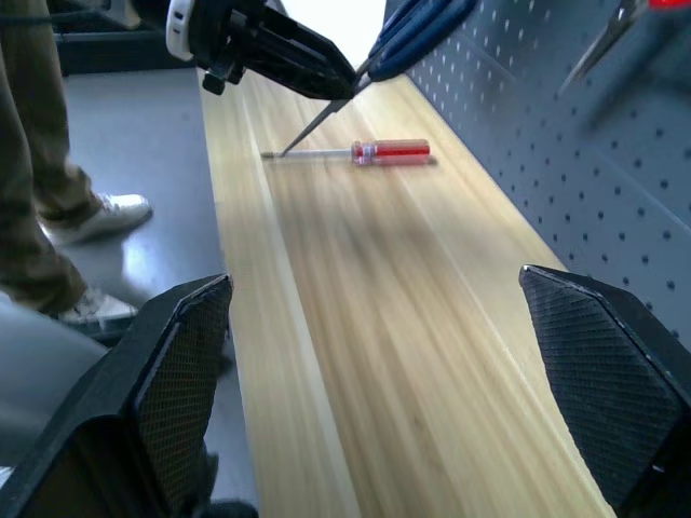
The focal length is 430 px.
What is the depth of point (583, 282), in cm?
8.2
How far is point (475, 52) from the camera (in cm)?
45.3
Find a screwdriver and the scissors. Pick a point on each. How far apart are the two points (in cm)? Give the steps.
Screwdriver: at (380, 151), depth ≈ 45.5 cm
Scissors: at (421, 24), depth ≈ 24.7 cm
Offset in the image plane ≈ 2.4 cm
Depth offset = 45.5 - 24.7 = 20.8 cm
Straight-line distance = sqrt(offset in the image plane^2 + depth offset^2) = sqrt(2.4^2 + 20.8^2) = 20.9 cm
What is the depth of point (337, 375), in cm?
28.7
